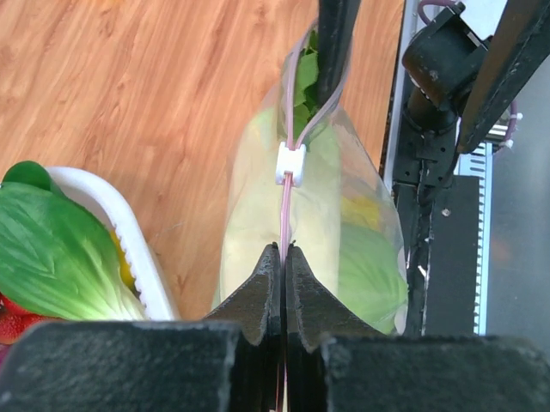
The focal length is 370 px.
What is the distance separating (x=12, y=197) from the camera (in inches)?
11.28

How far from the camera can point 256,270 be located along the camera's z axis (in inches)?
4.43

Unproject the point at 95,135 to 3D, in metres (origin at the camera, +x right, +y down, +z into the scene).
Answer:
(-0.240, -0.095, 0.505)

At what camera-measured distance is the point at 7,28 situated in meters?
0.575

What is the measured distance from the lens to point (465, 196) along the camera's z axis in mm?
438

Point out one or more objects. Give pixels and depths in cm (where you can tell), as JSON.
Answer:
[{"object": "small white slider", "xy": [291, 163], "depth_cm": 12.8}, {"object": "zipper", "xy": [286, 215]}]

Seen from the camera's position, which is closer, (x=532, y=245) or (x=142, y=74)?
(x=532, y=245)

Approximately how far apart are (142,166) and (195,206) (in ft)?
0.305

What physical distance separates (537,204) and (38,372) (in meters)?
0.519

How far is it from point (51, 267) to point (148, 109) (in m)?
0.275

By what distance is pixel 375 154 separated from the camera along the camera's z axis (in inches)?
18.40

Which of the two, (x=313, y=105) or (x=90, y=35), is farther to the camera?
(x=90, y=35)

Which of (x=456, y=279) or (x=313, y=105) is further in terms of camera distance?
(x=456, y=279)

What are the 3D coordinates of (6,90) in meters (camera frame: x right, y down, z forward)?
(-0.383, -0.165, 0.539)

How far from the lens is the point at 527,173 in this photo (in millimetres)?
442

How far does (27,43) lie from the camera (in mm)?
563

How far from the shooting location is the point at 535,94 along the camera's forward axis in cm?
47.4

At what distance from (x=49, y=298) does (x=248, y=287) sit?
28.6cm
